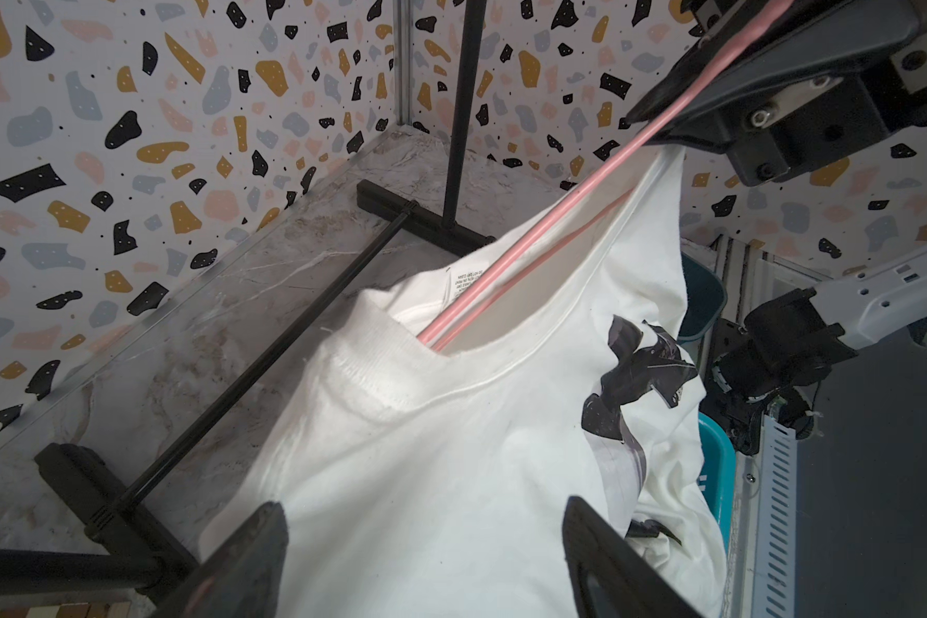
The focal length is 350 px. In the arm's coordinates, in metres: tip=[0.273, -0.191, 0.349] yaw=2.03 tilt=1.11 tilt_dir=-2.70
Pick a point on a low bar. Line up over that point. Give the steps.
Low bar: at (269, 356)
Going straight down, the gripper lands at: (415, 577)
Offset right in the image ≈ -0.200 m
Offset up in the image ≈ 0.230 m
Image right, in the arm's axes = (cos(yaw), sin(yaw)) = (cos(2.03), sin(2.03)) = (-0.443, 0.896)
Image up, in the arm's axes = (-sin(yaw), cos(yaw)) = (-0.896, -0.443)
Move = offset right × image right + offset up × image up = -0.200 × (-0.443, 0.896) + 0.230 × (-0.896, -0.443) = (-0.117, -0.281) m
New position = tip + move = (0.273, -0.191) + (-0.117, -0.281) = (0.156, -0.472) m
Distance to move = √((-0.117)² + (-0.281)²) = 0.304 m
Lined up before moving (within 0.02 m)? 0.304 ≥ 0.02, so no
